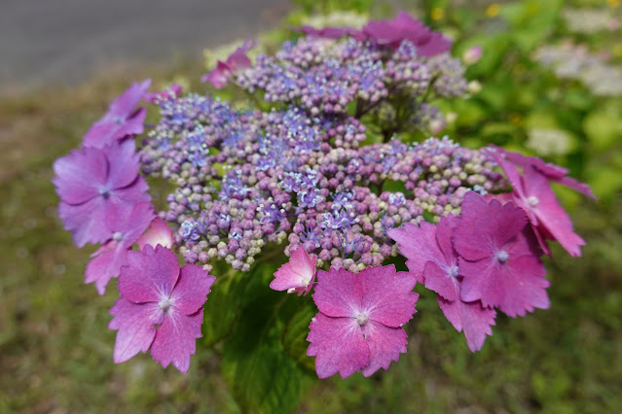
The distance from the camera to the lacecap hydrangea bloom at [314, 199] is sixteen centimetres.
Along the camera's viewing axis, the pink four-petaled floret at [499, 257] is sixteen centimetres out.
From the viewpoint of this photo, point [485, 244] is sixteen centimetres away.
